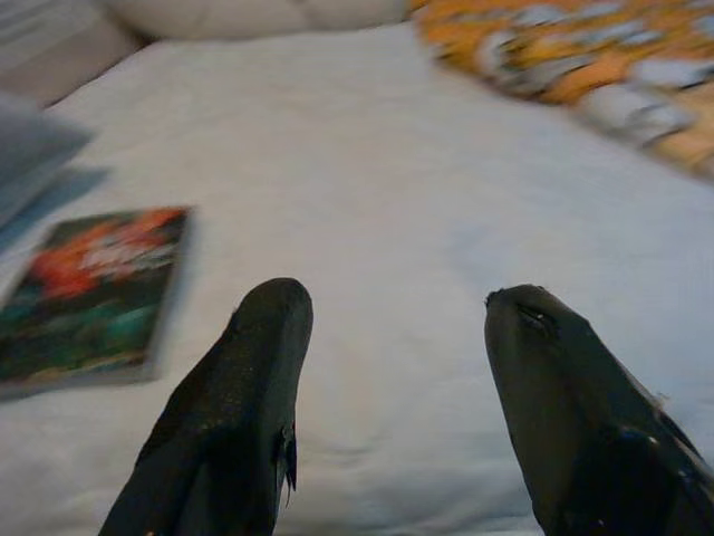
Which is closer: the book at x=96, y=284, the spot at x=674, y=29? book at x=96, y=284
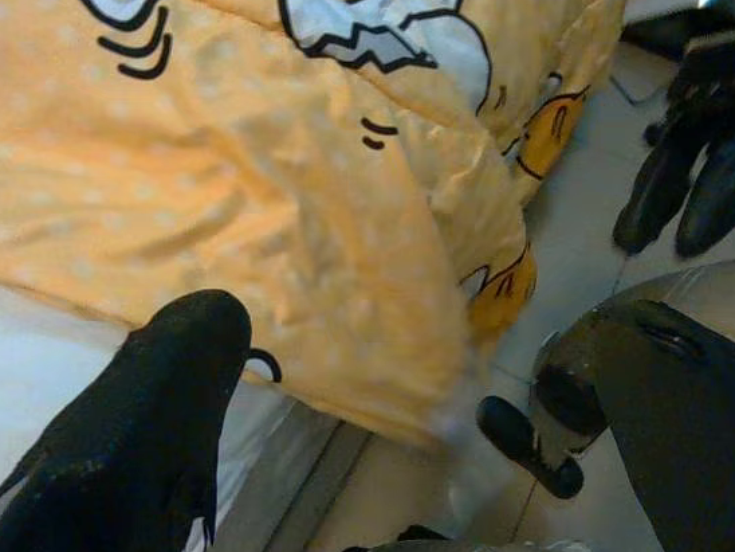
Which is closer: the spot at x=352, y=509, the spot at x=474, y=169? spot at x=474, y=169
